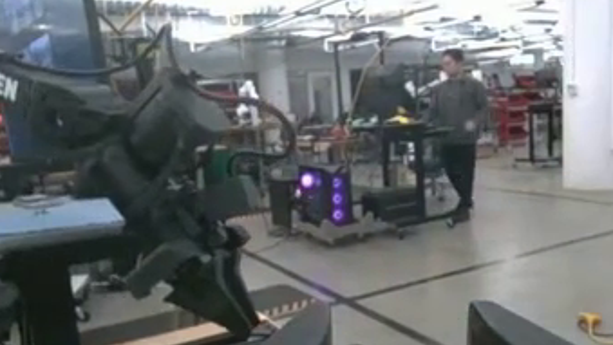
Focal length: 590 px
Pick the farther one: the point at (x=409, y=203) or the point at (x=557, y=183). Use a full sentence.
Of the pair the point at (x=409, y=203) and the point at (x=557, y=183), the one farther out is the point at (x=557, y=183).
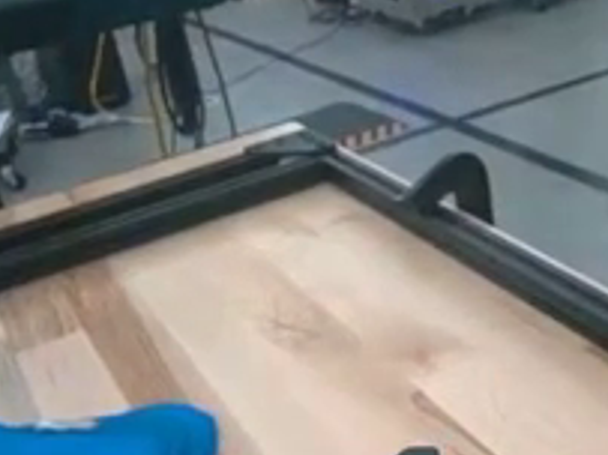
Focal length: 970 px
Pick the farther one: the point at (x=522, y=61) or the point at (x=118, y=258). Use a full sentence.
Of the pair the point at (x=522, y=61) and the point at (x=118, y=258), the one farther out is the point at (x=522, y=61).
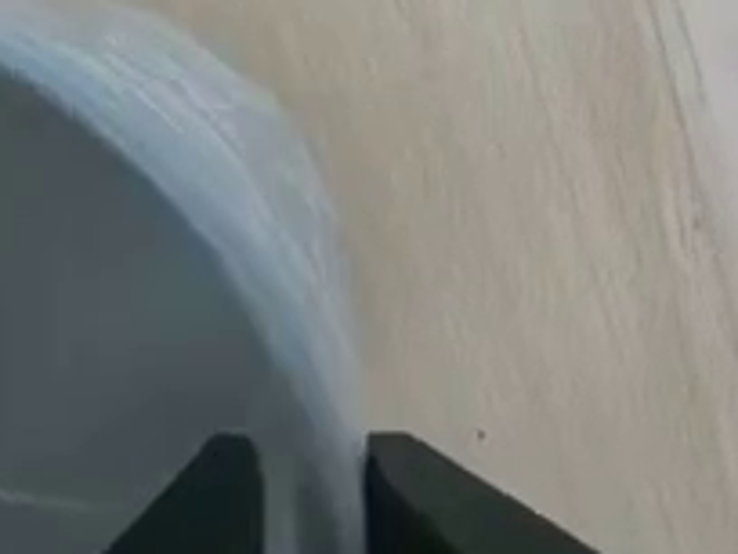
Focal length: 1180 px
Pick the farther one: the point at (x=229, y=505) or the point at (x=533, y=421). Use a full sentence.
Of the pair the point at (x=229, y=505) and the point at (x=533, y=421), the one farther out is the point at (x=533, y=421).
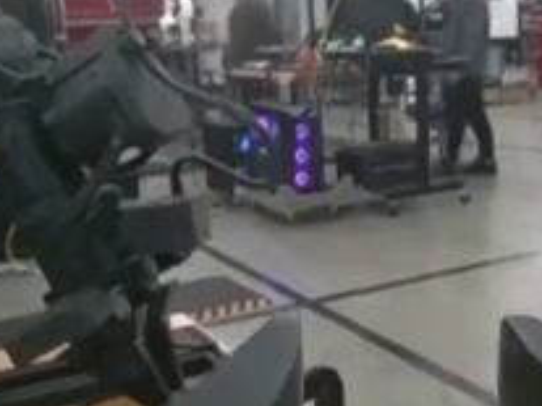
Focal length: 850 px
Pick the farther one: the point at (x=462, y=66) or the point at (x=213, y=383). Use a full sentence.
Of the pair the point at (x=462, y=66) and the point at (x=213, y=383), the one farther out is the point at (x=462, y=66).
